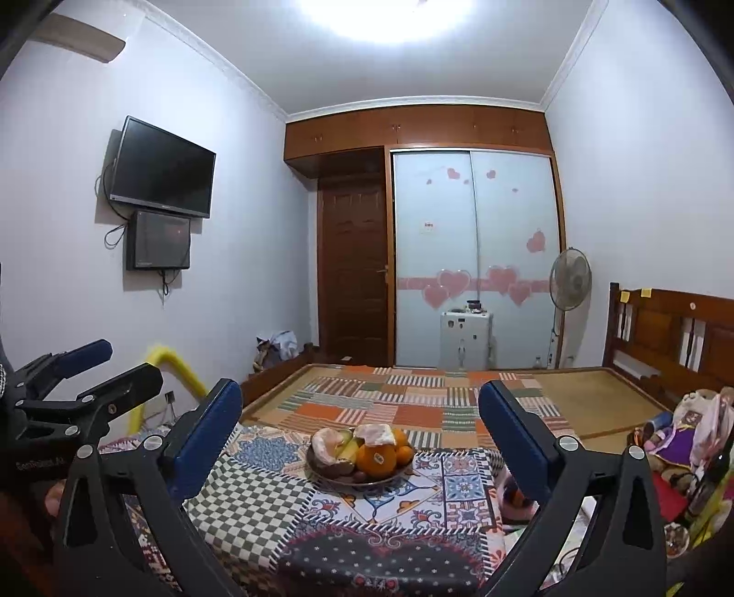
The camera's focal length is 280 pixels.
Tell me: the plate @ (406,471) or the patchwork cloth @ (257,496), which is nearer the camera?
the patchwork cloth
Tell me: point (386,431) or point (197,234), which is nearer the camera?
point (386,431)
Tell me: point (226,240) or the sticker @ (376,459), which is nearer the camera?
the sticker @ (376,459)
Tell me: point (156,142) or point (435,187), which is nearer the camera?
point (156,142)
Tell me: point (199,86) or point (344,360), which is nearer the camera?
point (199,86)
